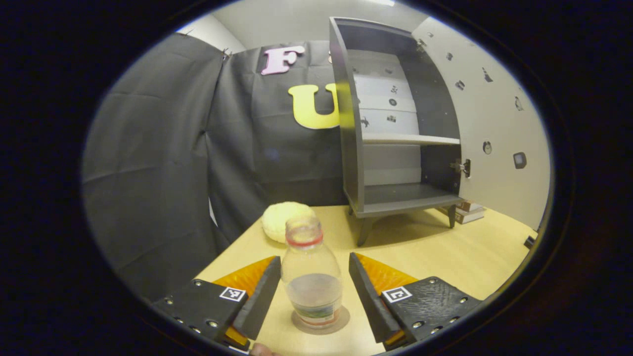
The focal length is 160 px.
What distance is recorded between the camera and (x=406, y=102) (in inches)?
22.11

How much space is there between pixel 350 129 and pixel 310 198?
0.503 meters

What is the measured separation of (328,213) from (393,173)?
14.02 inches

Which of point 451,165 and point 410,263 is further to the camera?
point 451,165

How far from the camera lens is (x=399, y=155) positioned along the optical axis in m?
0.600

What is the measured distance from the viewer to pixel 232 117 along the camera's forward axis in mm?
738

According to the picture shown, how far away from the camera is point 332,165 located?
0.766 meters

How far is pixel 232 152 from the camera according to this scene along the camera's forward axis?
771mm

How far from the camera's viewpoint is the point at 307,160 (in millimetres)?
766

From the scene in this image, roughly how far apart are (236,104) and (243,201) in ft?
2.102

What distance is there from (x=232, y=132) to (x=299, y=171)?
0.455 m

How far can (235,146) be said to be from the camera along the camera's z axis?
0.766 metres

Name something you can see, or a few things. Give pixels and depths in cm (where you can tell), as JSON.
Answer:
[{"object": "table", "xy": [444, 252]}, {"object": "coaster", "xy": [322, 329]}, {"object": "bottle", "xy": [313, 277]}, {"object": "open cabinet", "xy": [395, 128], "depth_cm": 59.2}]

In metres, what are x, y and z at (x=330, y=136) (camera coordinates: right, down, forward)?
(0.070, -0.243, 0.742)

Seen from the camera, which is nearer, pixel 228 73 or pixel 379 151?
pixel 379 151

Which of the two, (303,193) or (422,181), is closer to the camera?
(422,181)

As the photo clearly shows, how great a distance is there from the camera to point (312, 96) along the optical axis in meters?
0.724

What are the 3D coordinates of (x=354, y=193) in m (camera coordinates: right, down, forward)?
(0.106, 0.039, 0.425)
